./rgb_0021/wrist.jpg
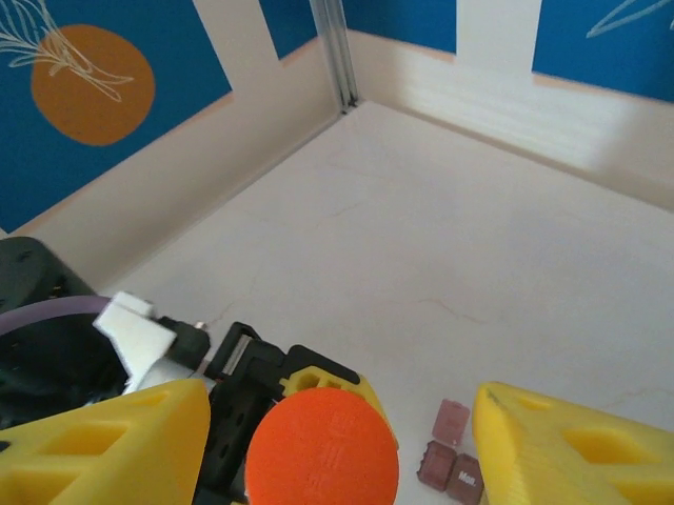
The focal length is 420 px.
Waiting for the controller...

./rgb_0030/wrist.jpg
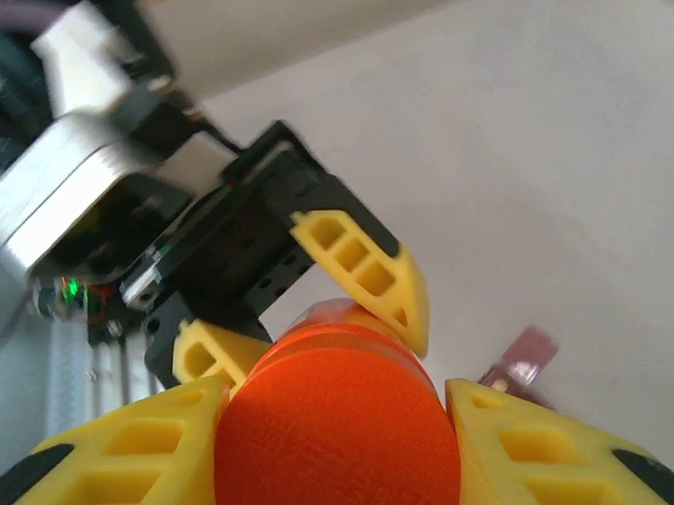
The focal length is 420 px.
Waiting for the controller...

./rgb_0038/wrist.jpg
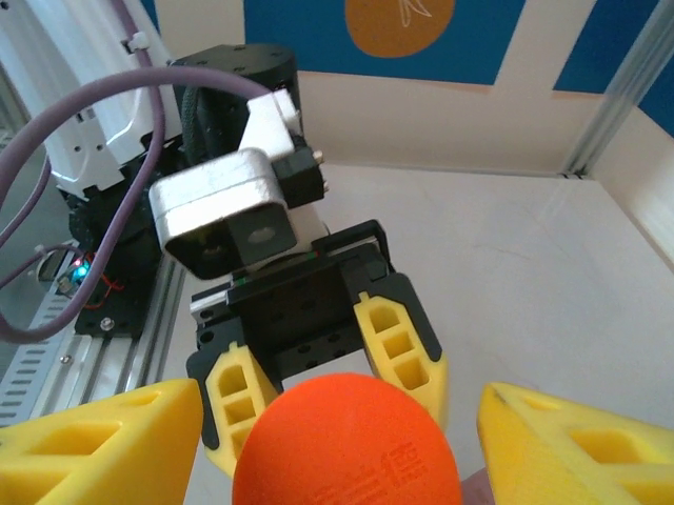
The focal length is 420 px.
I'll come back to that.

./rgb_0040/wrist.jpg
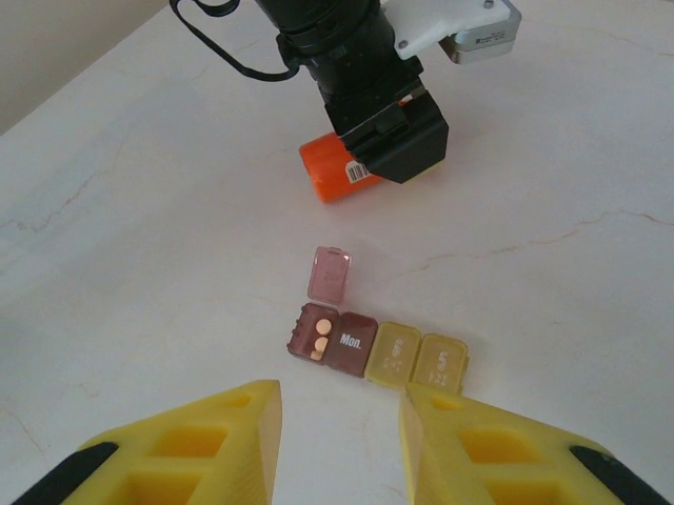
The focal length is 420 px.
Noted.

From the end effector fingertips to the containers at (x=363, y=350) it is 17.7 cm.
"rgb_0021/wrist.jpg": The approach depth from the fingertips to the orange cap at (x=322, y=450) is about 2.0 cm.
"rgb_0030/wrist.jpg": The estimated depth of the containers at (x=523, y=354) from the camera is 32.6 cm.
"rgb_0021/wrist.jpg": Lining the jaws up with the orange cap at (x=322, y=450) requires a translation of 0.6 cm to the left and 4.3 cm down.
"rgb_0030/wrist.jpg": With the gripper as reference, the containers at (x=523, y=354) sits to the right.
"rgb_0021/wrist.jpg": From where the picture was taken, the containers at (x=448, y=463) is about 38.1 cm away.
